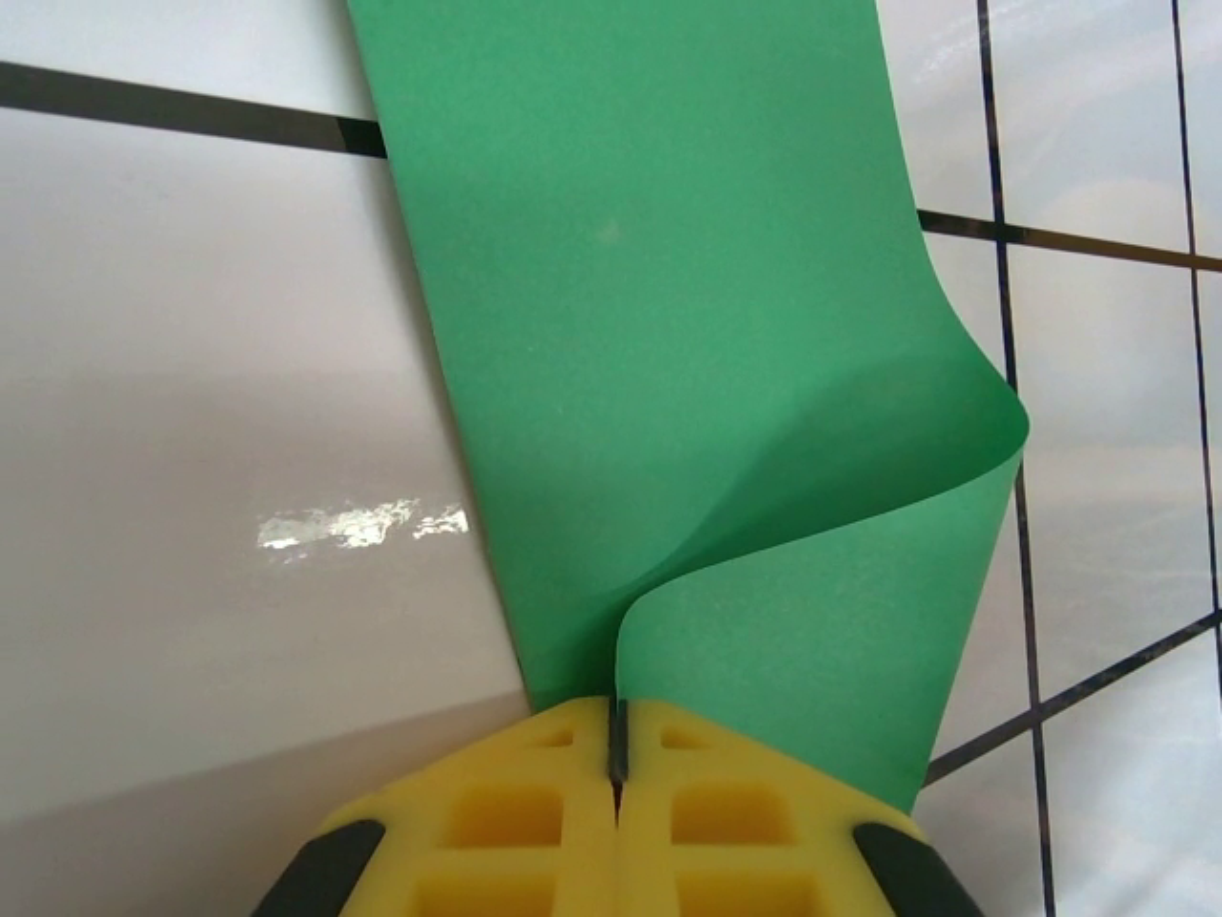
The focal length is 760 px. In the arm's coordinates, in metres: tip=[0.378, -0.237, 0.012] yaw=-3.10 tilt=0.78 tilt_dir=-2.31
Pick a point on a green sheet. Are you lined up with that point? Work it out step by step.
Green sheet: pixel (745, 438)
Going straight down, the gripper lands at: (600, 730)
Gap right in the picture ≈ 0.024 m
Gap up in the picture ≈ 0.039 m
Picture right, in the arm's axes = (cos(yaw), sin(yaw)) = (cos(-3.10), sin(-3.10)) = (-0.999, -0.042)
Picture up, in the arm's axes = (-sin(yaw), cos(yaw)) = (0.042, -0.999)
Move = gap right × picture right + gap up × picture up = 0.024 × (-0.999, -0.042) + 0.039 × (0.042, -0.999) = (-0.022, -0.040) m
Goal = tip + move = (0.378, -0.237) + (-0.022, -0.040) = (0.356, -0.277) m
Distance to move = √((-0.022)² + (-0.040)²) = 0.046 m
Lined up (within 0.02 m)? 0.046 ≥ 0.02, so no
